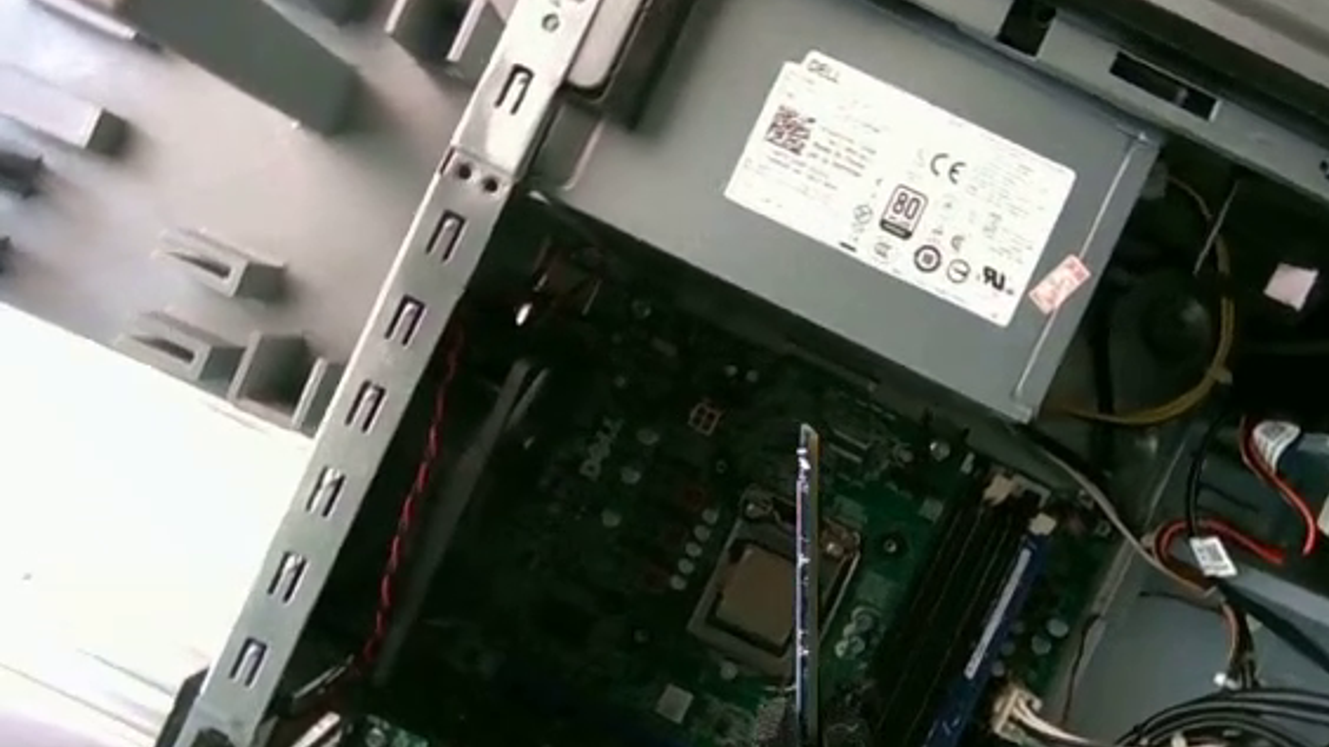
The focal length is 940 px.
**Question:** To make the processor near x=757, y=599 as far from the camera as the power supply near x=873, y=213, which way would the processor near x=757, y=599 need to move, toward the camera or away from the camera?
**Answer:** toward the camera

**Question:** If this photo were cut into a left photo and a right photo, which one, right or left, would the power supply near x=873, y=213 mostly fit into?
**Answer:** right

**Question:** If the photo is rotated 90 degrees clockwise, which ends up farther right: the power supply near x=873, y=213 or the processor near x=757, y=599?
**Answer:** the power supply

